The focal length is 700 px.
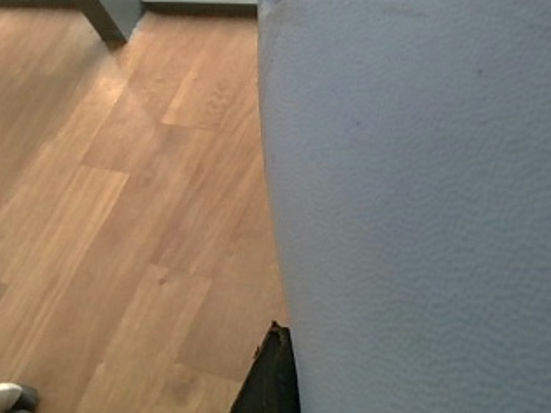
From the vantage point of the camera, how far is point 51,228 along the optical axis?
1.011 metres

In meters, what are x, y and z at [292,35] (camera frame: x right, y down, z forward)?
(0.002, -0.019, 0.079)

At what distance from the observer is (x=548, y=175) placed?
6.4 cm

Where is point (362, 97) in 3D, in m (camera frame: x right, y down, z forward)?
(0.009, -0.011, 0.071)

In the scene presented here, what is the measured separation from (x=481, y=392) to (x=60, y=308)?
3.010ft

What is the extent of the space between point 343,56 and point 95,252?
924mm

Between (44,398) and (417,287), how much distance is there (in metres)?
0.868

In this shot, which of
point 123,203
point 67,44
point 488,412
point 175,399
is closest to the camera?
point 488,412

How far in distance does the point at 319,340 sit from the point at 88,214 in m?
0.968

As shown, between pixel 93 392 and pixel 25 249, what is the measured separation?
0.914 feet

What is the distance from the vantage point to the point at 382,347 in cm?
6.9

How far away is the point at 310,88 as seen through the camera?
7.6 cm

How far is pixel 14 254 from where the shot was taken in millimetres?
1005

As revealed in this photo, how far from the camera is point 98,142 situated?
3.535ft

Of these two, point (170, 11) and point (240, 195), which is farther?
point (170, 11)

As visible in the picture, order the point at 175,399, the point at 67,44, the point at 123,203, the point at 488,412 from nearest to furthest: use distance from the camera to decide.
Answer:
the point at 488,412, the point at 175,399, the point at 123,203, the point at 67,44

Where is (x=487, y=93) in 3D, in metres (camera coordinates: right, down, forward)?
(0.019, -0.010, 0.065)

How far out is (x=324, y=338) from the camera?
0.074 meters

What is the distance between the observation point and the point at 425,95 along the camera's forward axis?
6.7 centimetres

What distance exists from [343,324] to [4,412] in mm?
884

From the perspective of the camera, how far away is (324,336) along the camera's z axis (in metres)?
0.074

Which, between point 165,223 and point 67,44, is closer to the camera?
point 165,223
